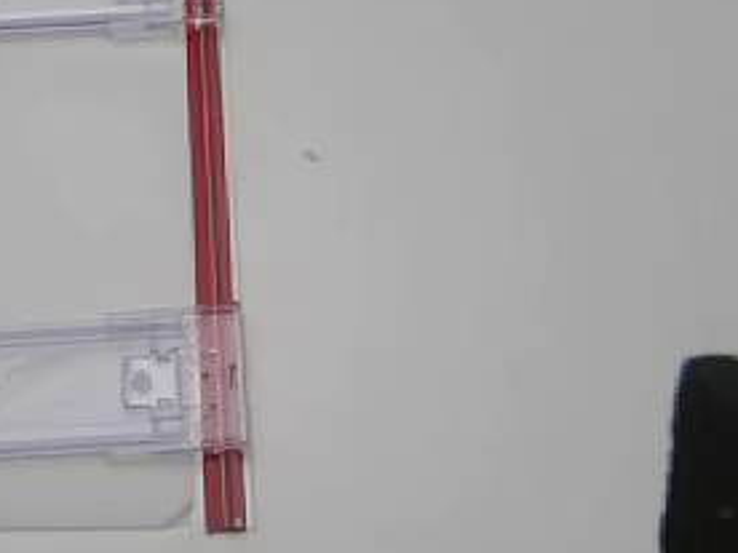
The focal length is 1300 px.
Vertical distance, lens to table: 33.3 centimeters
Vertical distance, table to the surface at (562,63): 0.0 centimeters
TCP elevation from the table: 21.3 centimeters
